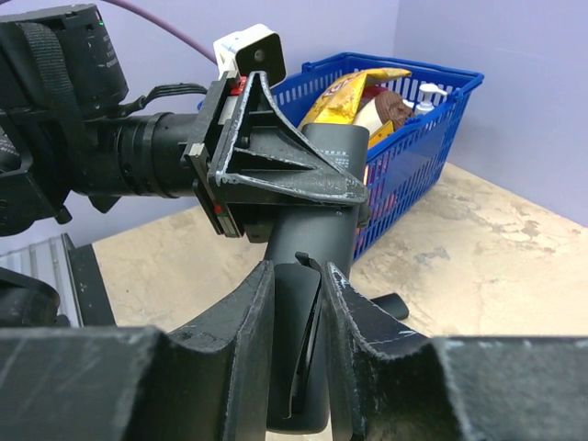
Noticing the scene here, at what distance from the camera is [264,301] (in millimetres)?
104

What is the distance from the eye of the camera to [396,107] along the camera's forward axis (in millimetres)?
537

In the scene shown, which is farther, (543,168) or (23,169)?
(543,168)

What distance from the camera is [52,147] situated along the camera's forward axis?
0.24 meters

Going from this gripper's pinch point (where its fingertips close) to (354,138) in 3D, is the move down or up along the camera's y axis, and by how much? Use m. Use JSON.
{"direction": "up", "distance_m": 0.074}

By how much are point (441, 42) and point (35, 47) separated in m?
0.71

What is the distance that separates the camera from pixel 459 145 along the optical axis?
2.460 ft

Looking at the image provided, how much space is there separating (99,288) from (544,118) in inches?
29.71

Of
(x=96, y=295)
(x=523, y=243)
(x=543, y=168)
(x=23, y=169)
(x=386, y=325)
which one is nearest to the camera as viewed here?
(x=386, y=325)

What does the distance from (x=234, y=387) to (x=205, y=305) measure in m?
0.45

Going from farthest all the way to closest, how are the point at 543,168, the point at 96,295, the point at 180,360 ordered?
1. the point at 543,168
2. the point at 96,295
3. the point at 180,360

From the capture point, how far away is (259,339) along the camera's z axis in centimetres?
9.6

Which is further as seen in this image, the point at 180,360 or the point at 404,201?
the point at 404,201

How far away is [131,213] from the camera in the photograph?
0.65 metres

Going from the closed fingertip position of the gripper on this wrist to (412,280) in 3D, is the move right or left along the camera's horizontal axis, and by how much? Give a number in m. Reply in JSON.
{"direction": "right", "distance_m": 0.159}

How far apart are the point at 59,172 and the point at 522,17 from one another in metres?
0.68

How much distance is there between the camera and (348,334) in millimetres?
77

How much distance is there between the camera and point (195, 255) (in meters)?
0.57

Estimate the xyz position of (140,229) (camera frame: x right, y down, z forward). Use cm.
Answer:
(-28.3, 0.6, 63.3)

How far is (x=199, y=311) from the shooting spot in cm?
48.3

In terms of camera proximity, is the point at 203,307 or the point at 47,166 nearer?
the point at 47,166

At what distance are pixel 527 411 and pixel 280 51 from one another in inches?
11.50

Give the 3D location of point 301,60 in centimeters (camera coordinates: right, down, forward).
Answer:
(0.1, -31.7, 68.9)

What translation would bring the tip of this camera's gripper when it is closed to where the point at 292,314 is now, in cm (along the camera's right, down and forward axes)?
(-0.2, 2.0, 0.6)

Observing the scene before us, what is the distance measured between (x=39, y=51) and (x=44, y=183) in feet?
0.27

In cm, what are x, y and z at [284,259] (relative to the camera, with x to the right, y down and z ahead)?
(-0.9, 1.7, 18.6)

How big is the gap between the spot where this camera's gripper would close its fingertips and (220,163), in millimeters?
80
